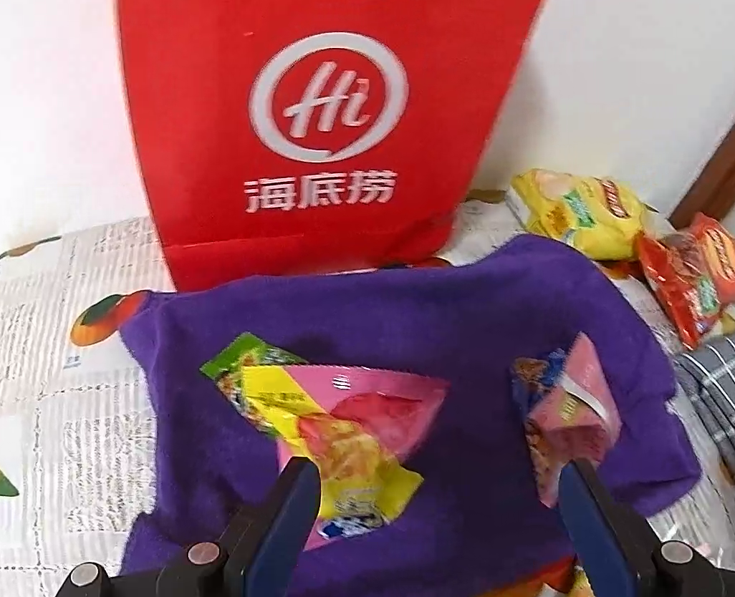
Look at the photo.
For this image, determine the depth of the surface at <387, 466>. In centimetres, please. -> Somewhere near 19.3 cm.
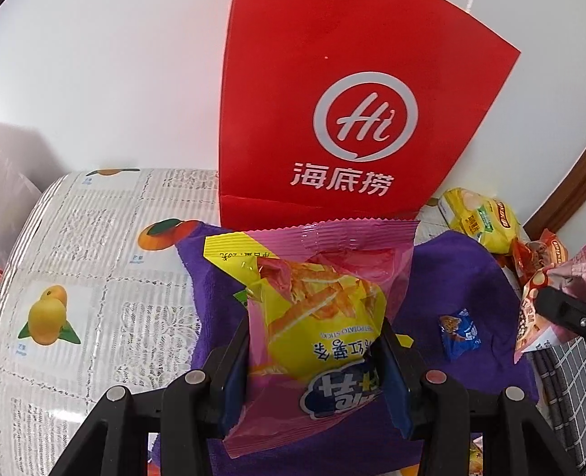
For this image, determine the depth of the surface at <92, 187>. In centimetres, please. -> Somewhere near 30.3 cm.
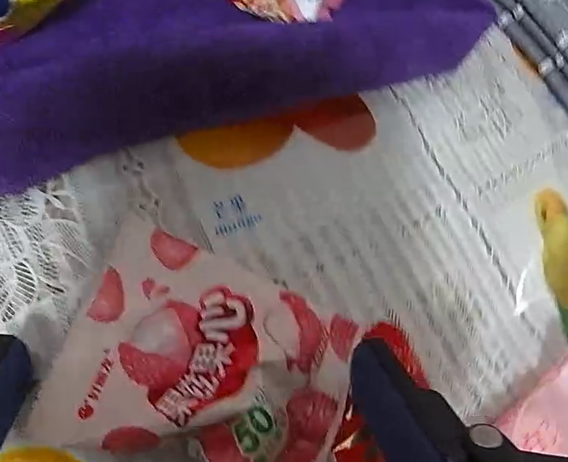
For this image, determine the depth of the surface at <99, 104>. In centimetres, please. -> Somewhere near 11.7 cm.
